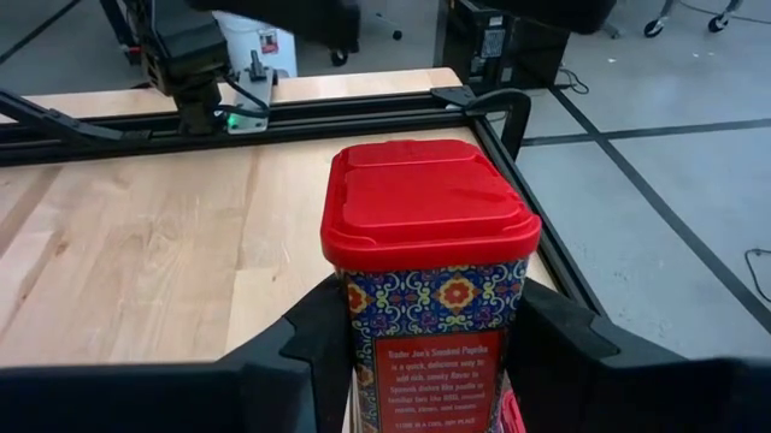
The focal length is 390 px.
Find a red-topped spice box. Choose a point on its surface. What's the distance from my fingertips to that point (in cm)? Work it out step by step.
Where the fingertips would meet: pixel (427, 284), depth: about 10.9 cm
Red-topped spice box: pixel (430, 283), depth: about 8.1 cm
Ahead = object depth - fingertip depth = 8.1 - 10.9 = -2.8 cm
Right of the fingertips: about -0.2 cm
Down from the fingertips: about -0.5 cm
Distance = sqrt(ahead^2 + right^2 + down^2) = sqrt((-2.8)^2 + (-0.2)^2 + (-0.5)^2) = 2.9 cm
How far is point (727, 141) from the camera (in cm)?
200.9
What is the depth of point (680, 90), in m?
2.406
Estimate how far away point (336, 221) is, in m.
0.083
